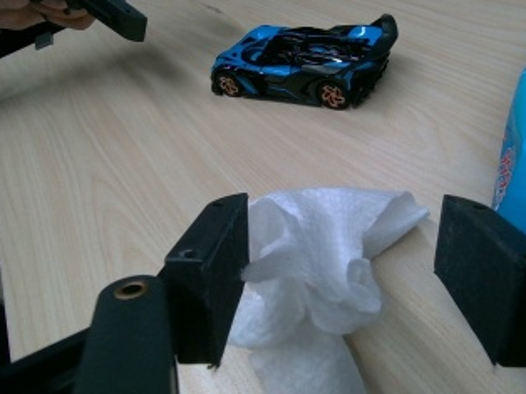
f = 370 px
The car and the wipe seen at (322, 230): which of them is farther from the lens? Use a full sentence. Between the car and the wipe seen at (322, 230), the more distant from the lens is the car.
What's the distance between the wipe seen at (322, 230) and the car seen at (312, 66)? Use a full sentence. The car seen at (312, 66) lies at a distance from the wipe seen at (322, 230) of about 0.144 metres.
